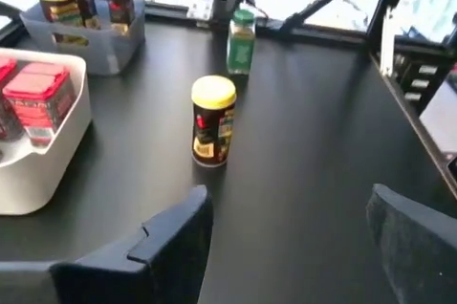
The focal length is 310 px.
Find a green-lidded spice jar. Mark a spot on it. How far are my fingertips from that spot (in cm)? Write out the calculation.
Where the fingertips would meet: pixel (289, 204), depth ≈ 11.0 cm
Green-lidded spice jar: pixel (242, 32), depth ≈ 52.6 cm
Ahead = object depth − fingertip depth = 52.6 − 11.0 = 41.6 cm
Right of the fingertips ≈ -4.1 cm
Down from the fingertips ≈ -21.9 cm
Distance = √(ahead² + right² + down²) = √(41.6² + (-4.1)² + (-21.9)²) = 47.2 cm
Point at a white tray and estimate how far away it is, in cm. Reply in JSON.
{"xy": [14, 188], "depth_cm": 28.8}
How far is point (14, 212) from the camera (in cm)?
31.1
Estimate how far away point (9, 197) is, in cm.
29.4
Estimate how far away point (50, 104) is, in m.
0.341
